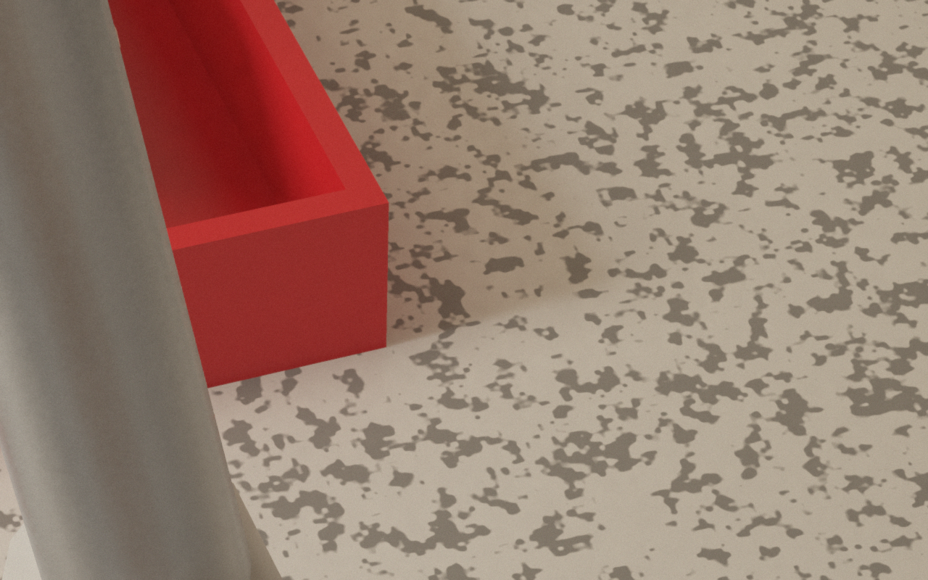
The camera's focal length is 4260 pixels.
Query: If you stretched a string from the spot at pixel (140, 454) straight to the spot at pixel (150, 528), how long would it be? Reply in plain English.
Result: Between the spot at pixel (140, 454) and the spot at pixel (150, 528), the distance is 3 centimeters.
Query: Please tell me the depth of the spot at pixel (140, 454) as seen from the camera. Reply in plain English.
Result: The z-distance from the camera to the spot at pixel (140, 454) is 132 centimeters.
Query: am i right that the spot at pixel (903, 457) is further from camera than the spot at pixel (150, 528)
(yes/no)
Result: Yes.
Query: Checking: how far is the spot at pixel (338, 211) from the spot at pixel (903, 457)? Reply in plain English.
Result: The real-world distance between the spot at pixel (338, 211) and the spot at pixel (903, 457) is approximately 24 centimeters.
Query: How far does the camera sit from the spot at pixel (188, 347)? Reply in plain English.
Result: From the lens, the spot at pixel (188, 347) is about 132 centimeters away.
